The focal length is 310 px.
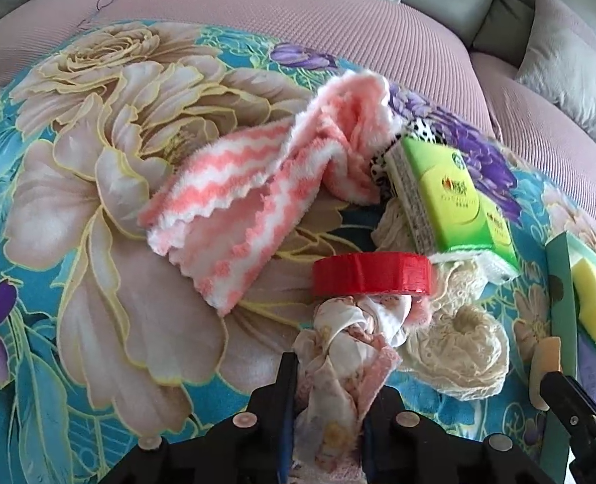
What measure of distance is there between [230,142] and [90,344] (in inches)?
5.30

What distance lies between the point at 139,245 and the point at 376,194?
14.4cm

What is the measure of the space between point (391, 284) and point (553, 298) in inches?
8.02

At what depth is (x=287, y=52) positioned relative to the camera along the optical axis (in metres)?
0.28

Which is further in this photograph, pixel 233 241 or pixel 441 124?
pixel 441 124

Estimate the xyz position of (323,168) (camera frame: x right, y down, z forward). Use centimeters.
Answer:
(1.3, -3.9, 16.2)

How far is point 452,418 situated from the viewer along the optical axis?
0.458ft

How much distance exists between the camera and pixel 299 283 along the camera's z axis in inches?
6.36

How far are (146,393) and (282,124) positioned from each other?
175mm

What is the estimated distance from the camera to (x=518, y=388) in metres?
0.15

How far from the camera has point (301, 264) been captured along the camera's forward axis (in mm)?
167

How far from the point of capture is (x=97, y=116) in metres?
0.19

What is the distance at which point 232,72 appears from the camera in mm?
245

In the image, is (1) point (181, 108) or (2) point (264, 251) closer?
(2) point (264, 251)

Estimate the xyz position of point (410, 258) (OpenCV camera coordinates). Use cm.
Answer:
(4.1, 0.6, 10.8)

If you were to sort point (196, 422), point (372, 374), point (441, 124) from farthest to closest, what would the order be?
point (441, 124)
point (196, 422)
point (372, 374)

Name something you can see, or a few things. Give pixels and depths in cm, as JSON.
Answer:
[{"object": "pink striped fluffy towel", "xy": [242, 209], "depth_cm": 15.2}, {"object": "red tape roll", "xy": [372, 274], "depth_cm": 10.8}, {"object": "bunched pink-and-white floral cloth", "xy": [352, 334], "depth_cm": 10.0}]

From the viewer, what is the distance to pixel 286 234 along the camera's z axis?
0.16 m
